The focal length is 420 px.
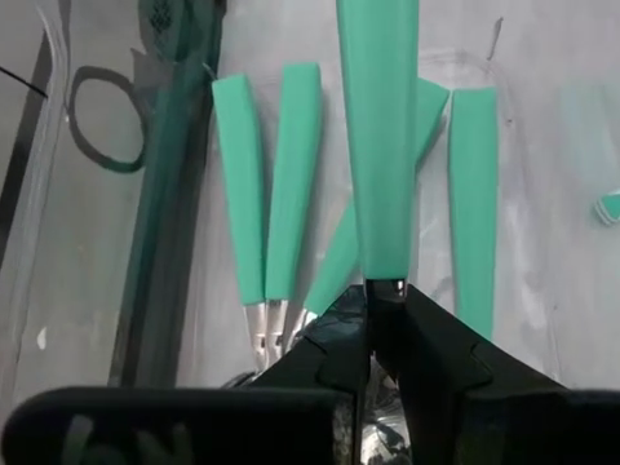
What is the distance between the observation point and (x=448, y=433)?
64 millimetres

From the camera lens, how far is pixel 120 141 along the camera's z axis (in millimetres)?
213

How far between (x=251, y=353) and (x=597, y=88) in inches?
7.19

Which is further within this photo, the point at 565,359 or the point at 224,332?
the point at 224,332

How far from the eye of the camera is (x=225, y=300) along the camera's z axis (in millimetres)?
178

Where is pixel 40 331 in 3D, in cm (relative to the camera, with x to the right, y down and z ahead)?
(-12.5, 4.6, 20.1)

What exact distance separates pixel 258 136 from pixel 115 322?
10.3 centimetres

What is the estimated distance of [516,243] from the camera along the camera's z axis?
16.2 cm

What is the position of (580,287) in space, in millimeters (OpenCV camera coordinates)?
(104, 21, 152)

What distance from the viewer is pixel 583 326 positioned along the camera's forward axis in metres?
0.149

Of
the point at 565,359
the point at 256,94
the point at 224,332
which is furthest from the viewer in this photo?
the point at 256,94

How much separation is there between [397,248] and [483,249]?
8.3 centimetres

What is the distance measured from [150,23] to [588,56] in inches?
8.42

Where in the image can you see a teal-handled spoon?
(384, 129)

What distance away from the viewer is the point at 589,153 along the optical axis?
0.164m

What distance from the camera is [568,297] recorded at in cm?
15.3

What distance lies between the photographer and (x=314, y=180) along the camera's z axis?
0.181 m

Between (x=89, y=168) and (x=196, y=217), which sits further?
(x=89, y=168)
